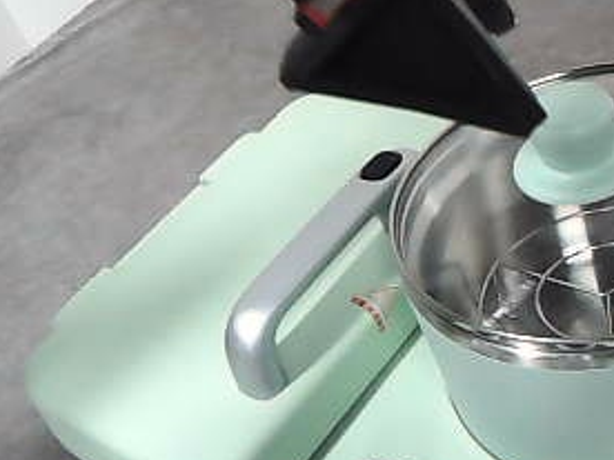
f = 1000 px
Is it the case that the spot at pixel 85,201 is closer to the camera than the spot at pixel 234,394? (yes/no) No
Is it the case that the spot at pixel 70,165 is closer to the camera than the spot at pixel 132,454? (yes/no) No
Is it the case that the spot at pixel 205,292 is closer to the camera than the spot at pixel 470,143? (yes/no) No
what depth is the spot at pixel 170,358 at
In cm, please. 47.4 cm
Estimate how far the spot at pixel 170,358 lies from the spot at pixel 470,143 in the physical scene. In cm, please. 17.3 cm
